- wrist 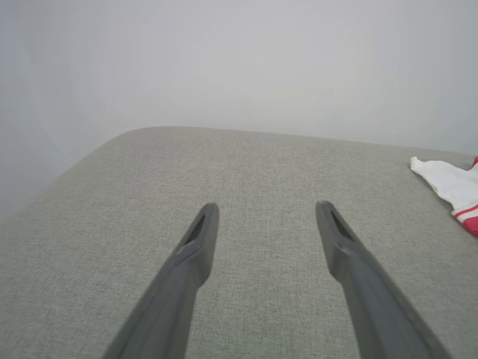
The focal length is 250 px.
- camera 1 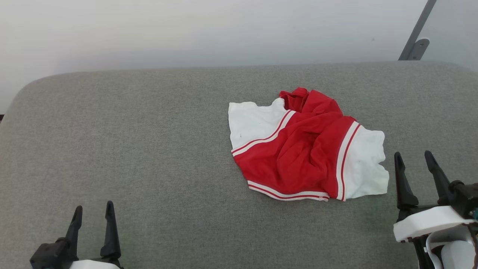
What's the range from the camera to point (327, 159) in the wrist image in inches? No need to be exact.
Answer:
14 inches.
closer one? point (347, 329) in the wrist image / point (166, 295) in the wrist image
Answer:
Point (166, 295) in the wrist image.
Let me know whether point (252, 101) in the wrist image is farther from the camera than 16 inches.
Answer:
Yes.
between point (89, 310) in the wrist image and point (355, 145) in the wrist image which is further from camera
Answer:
Point (355, 145) in the wrist image.
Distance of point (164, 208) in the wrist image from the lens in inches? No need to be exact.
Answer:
11 inches.
